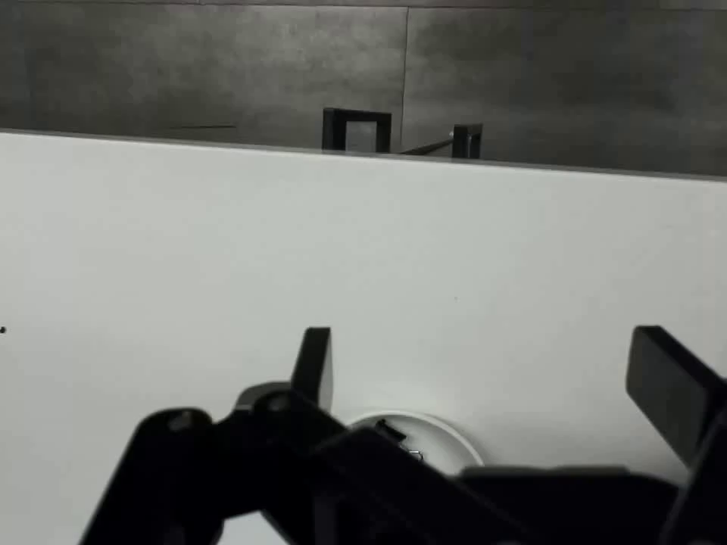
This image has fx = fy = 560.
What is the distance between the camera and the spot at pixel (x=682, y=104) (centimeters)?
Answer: roughly 114.6 cm
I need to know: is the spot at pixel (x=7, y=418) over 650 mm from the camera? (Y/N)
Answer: N
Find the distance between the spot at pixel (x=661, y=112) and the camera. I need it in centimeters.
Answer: roughly 116.0 cm
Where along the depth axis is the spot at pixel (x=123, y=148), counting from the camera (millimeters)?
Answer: roughly 382 mm
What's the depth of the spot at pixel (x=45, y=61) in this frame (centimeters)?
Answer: roughly 149.9 cm
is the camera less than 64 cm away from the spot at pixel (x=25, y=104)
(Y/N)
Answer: N
